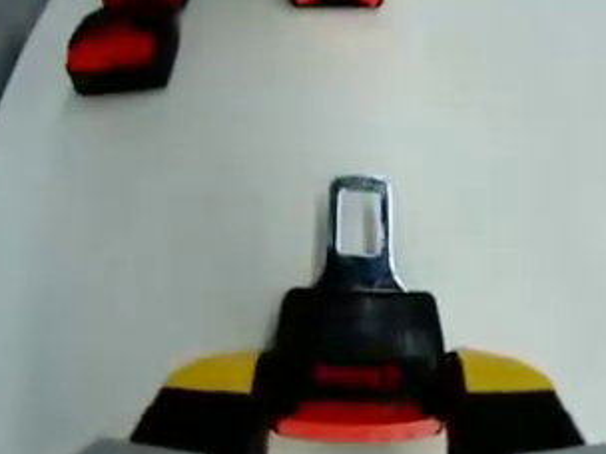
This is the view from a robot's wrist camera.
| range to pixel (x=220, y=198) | 0.160 m |
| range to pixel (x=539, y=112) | 0.172 m |
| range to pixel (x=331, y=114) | 0.174 m |
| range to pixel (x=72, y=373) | 0.135 m |
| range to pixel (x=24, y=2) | 0.220 m |
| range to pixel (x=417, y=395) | 0.108 m |
